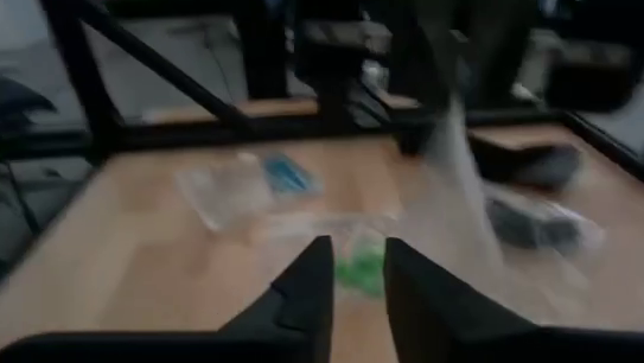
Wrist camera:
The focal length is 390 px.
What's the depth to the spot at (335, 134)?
61.4 cm
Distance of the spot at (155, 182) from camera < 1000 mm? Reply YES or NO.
YES
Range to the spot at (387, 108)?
64.0 cm
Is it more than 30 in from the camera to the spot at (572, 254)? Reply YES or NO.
NO
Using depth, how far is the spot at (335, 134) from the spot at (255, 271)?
30.2 cm
